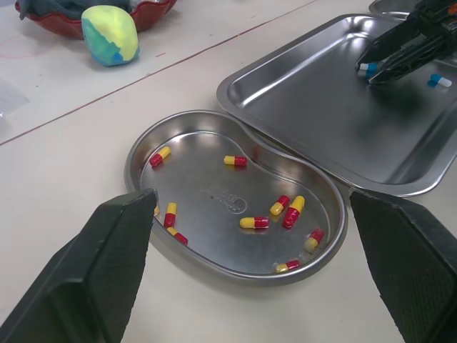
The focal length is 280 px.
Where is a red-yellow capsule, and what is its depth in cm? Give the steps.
Location: (154, 161)
Edge pixels: (151, 165), (169, 147)
Span in the image = √((169 − 151)² + (165 − 147)²) = 25 px
True span ≈ 2.3 cm
Distance from the camera = focal length × true span / span in the image = 280 × 2.3 / 25 = 25.8 cm
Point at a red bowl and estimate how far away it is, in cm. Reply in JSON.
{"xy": [148, 13], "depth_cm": 39.6}
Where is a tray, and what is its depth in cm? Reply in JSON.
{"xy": [215, 194], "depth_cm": 22.7}
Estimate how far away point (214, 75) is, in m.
0.340
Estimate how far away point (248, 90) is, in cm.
30.7
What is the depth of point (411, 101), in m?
0.301
